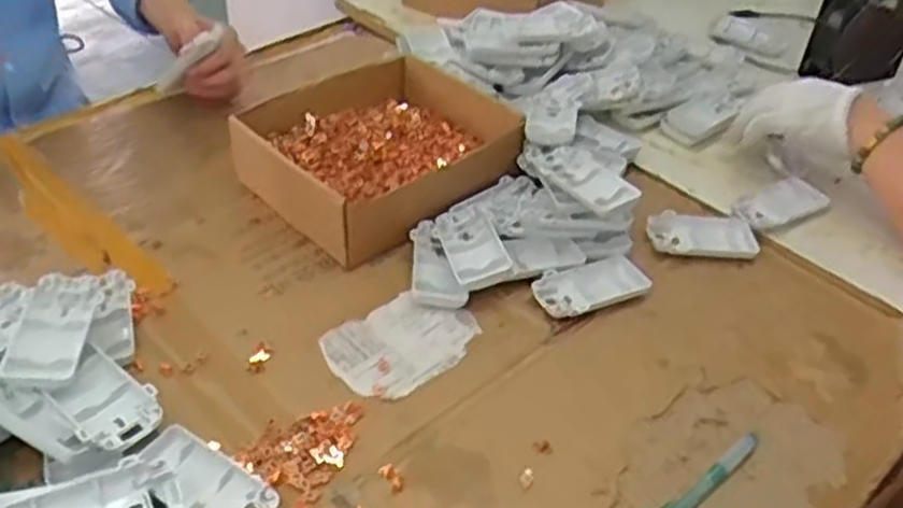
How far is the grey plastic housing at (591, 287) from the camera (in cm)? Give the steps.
Edges: (537, 302), (644, 274)
Physical size ~ 9.2 cm
Apparent size = sqrt((644 - 537)**2 + (302 - 274)**2) = 111 px
Focal length ~ 830 px
Distance = focal length * physical size / apparent size = 830 * 9.2 / 111 = 68.8 cm
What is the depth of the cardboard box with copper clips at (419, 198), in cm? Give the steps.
Edges: (277, 214), (502, 102)
Physical size ~ 23.6 cm
Apparent size = sqrt((502 - 277)**2 + (214 - 102)**2) = 251 px
Distance = focal length * physical size / apparent size = 830 * 23.6 / 251 = 78.0 cm
